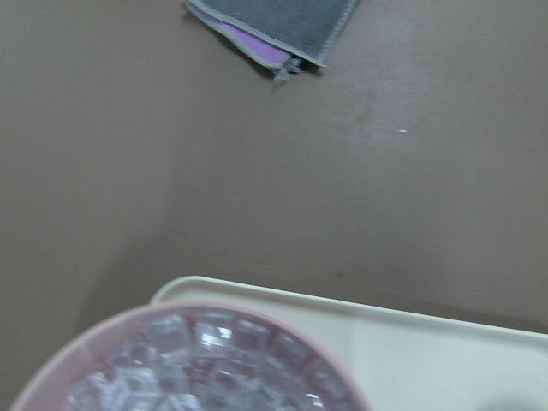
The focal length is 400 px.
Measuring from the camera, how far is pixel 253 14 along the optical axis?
33.7 centimetres

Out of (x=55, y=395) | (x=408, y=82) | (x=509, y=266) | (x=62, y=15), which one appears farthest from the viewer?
(x=62, y=15)

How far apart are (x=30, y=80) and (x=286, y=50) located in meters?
0.223

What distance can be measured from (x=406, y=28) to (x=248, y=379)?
298mm

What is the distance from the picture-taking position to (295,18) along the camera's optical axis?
1.099 feet

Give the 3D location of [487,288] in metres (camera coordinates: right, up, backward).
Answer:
(0.155, -0.062, -0.289)

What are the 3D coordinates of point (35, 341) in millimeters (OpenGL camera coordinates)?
(-182, -104, -300)

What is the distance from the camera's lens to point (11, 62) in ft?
1.139

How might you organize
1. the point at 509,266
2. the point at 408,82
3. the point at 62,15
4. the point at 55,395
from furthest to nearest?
1. the point at 62,15
2. the point at 408,82
3. the point at 509,266
4. the point at 55,395

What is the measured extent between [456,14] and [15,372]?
1.485 ft

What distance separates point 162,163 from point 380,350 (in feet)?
0.722

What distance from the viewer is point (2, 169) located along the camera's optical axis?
32.9 cm

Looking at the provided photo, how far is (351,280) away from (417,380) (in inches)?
3.21

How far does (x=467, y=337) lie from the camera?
28.1cm

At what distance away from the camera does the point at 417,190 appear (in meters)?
0.306

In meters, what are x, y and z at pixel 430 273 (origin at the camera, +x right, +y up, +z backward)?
(0.115, -0.051, -0.294)

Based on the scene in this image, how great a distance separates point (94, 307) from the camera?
30.3 cm

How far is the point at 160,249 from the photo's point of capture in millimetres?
308

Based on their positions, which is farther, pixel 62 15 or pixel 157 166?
pixel 62 15

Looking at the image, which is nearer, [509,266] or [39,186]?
[509,266]

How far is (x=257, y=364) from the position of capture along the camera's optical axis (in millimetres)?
228

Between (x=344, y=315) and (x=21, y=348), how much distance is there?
24.5 cm

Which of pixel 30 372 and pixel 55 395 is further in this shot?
pixel 30 372
